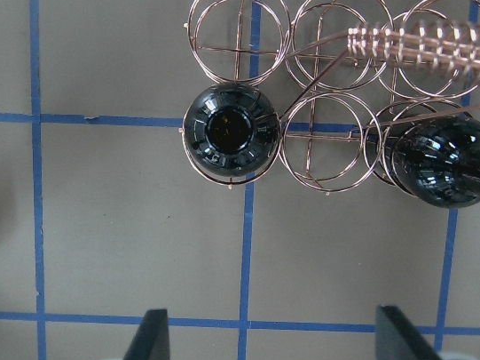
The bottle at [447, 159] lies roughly 0.20 m from the fingertips.
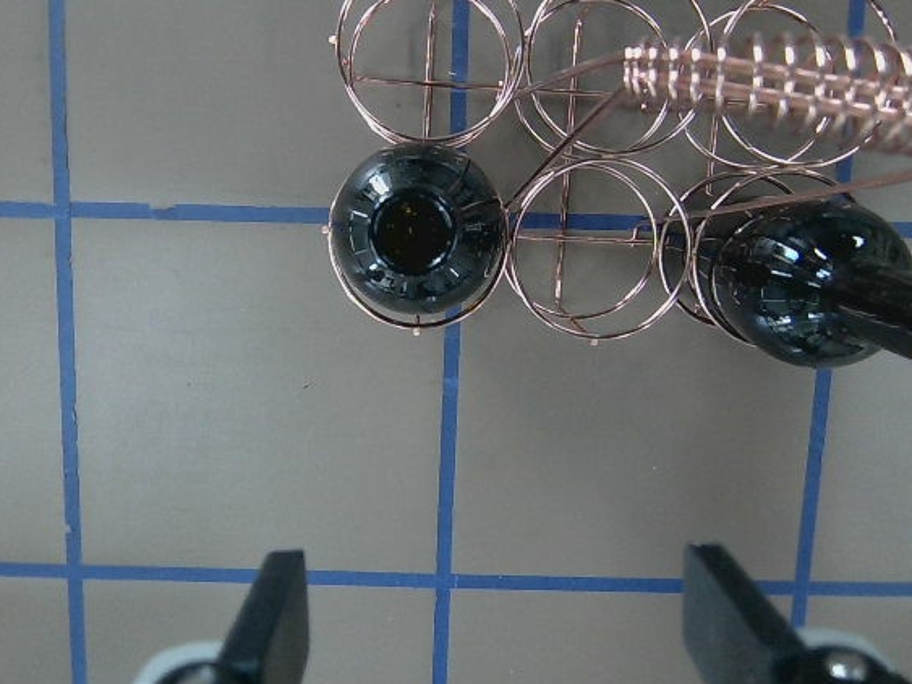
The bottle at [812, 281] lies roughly 0.20 m from the fingertips.
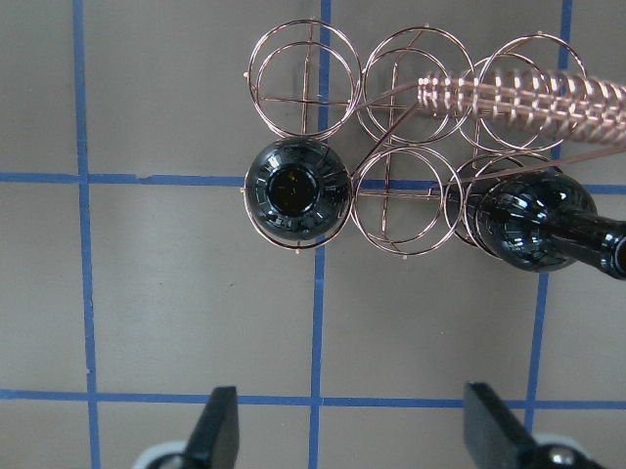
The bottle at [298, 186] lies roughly 0.10 m from the fingertips.
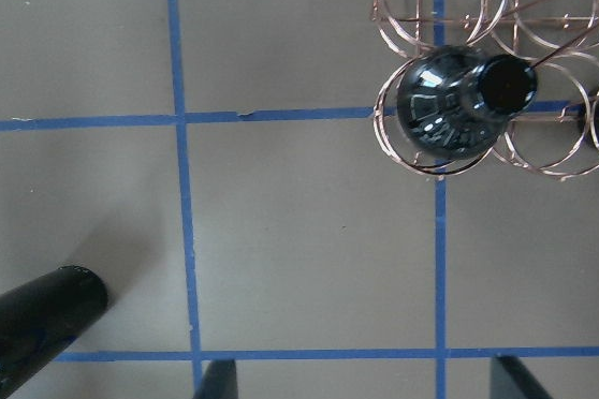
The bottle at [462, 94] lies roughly 0.13 m from the fingertips.
